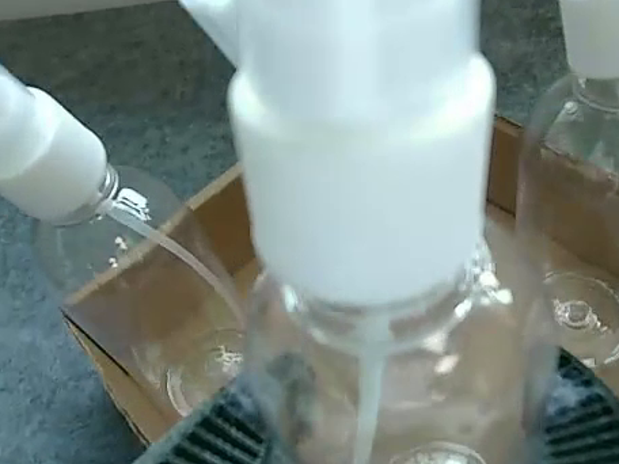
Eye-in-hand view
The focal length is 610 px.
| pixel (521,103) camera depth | 0.279 m. |
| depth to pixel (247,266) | 0.251 m. |
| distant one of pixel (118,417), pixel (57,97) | Pixel (57,97). |
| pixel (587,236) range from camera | 0.156 m. |
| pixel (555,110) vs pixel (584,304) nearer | Pixel (555,110). |
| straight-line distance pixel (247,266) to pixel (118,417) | 0.074 m. |
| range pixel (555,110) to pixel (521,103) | 0.151 m. |
